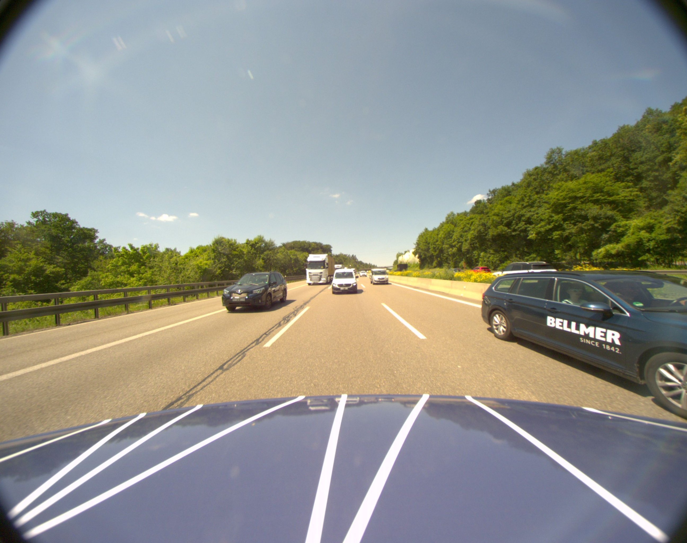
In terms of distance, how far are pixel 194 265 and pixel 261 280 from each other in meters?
22.3

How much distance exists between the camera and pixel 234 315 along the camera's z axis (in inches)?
398

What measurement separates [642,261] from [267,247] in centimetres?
5728

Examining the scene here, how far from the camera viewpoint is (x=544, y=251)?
34.8 meters

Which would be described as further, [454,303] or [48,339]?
[454,303]

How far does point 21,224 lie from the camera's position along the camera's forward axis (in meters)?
44.2

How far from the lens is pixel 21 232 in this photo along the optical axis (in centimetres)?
4239

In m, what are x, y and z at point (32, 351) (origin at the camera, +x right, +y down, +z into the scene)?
(-7.53, 1.86, 5.82)

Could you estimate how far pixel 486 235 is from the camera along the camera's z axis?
48202 millimetres

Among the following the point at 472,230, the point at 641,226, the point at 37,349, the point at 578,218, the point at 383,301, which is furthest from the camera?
the point at 472,230

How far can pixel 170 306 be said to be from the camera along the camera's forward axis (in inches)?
549

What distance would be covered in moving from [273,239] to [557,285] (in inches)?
2250

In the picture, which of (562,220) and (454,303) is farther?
(562,220)

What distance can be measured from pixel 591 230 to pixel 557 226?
165 inches

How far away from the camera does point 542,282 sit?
15.0 ft

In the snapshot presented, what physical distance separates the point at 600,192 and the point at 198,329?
43509 millimetres

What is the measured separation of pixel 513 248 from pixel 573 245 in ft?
28.7

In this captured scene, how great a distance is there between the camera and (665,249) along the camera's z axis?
23873 millimetres

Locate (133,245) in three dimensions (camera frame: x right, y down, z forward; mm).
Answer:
(-23252, -3164, 26532)

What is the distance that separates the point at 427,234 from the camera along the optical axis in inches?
3148

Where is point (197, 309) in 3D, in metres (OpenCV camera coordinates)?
(-7.53, 1.79, 12.34)

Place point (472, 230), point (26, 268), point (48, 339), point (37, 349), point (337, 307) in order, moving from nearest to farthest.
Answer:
point (37, 349) → point (48, 339) → point (337, 307) → point (26, 268) → point (472, 230)

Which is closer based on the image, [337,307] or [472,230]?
[337,307]
